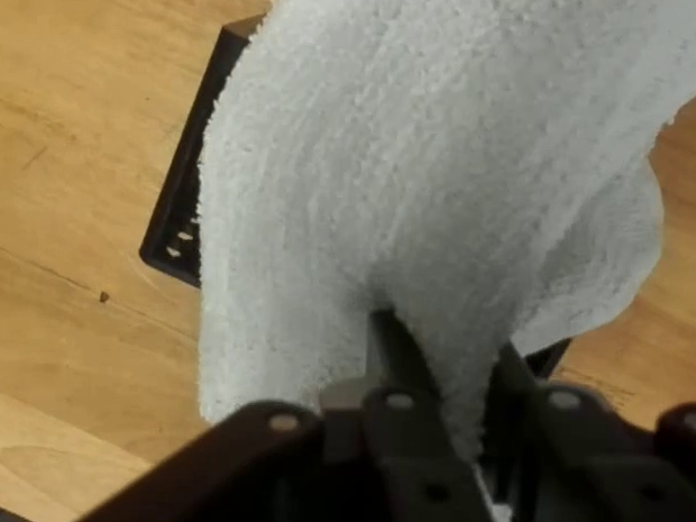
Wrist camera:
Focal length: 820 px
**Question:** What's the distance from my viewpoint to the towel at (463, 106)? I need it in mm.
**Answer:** About 149 mm.

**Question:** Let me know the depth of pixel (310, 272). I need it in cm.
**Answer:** Roughly 16.5 cm from the viewpoint.

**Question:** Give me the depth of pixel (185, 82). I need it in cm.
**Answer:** Around 37.0 cm.

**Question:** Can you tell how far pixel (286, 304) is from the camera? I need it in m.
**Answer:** Estimated at 0.170 m.

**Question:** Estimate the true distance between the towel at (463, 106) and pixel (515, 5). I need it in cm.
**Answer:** The distance is about 1.9 cm.

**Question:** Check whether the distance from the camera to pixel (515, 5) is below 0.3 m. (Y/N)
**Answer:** Y.

